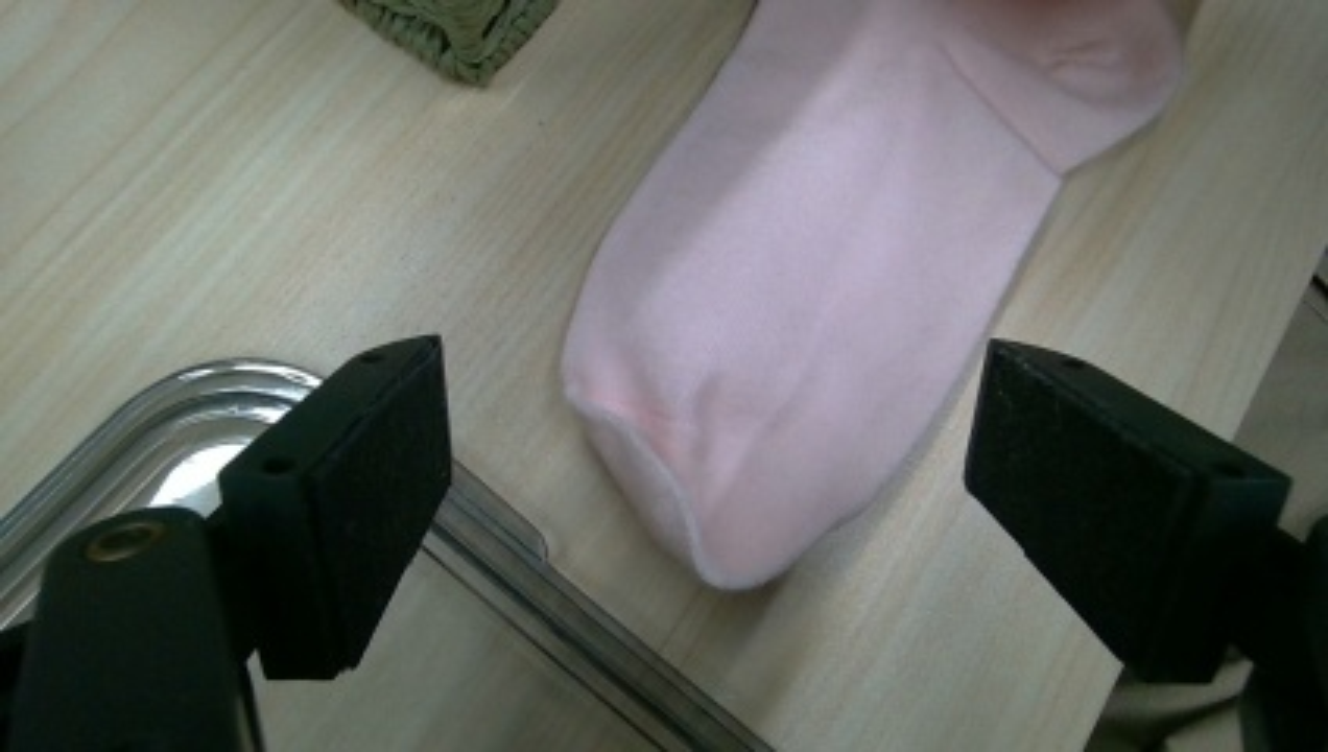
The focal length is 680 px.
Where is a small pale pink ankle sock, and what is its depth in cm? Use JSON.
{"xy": [812, 245], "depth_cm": 14.8}
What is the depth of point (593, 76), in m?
0.152
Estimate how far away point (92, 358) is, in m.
0.131
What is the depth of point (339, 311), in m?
0.137
